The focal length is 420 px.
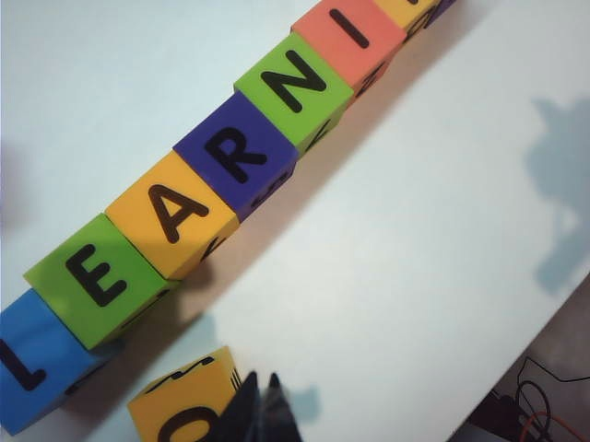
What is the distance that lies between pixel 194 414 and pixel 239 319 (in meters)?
0.068

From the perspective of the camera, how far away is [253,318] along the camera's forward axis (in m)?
0.270

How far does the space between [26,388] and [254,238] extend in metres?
0.144

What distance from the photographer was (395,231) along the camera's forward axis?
0.949ft

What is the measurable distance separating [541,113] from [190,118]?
0.257 metres

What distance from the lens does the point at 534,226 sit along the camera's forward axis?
30.2cm

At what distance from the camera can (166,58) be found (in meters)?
0.288

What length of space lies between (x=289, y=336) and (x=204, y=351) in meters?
0.055

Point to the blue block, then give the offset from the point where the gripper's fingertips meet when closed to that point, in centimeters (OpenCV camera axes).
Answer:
[33, 363], offset (-11.0, 2.5, 9.1)

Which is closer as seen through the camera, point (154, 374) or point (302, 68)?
point (302, 68)

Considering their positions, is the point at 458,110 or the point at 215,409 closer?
the point at 215,409

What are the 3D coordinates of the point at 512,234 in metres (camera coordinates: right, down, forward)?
(0.148, 0.009, 0.299)

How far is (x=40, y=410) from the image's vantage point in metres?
0.183

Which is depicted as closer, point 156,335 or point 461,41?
point 156,335

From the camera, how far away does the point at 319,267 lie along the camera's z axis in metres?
0.280

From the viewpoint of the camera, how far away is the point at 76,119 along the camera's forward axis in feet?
0.904

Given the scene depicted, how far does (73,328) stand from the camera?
18.9 cm

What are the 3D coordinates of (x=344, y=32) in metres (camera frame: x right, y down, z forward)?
(0.023, -0.104, 0.231)
